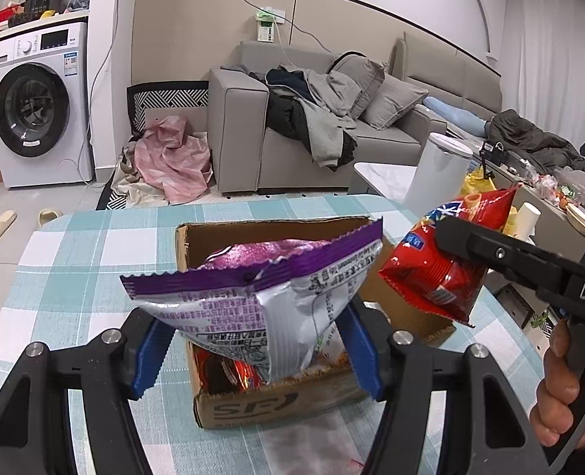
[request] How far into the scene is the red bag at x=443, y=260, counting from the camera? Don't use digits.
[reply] Seventeen centimetres.
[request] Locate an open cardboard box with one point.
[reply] x=265, y=410
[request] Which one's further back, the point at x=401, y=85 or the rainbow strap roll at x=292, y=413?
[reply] Not visible.
